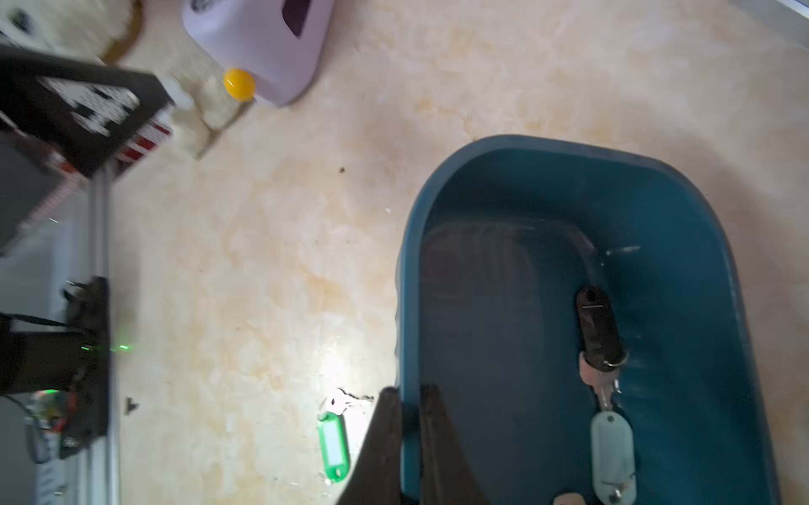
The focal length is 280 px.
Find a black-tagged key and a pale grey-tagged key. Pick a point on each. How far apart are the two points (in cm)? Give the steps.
Black-tagged key: at (597, 323), depth ~ 18.1 cm
Pale grey-tagged key: at (613, 450), depth ~ 17.4 cm
Difference in the image plane ~ 7.2 cm
Depth difference = 18.1 - 17.4 = 0.7 cm
Straight-line distance = sqrt(difference in the image plane**2 + depth difference**2) = sqrt(7.2**2 + 0.7**2) = 7.2 cm
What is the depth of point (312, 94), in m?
0.360
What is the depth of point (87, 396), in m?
0.334
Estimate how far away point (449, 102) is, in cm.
28.9
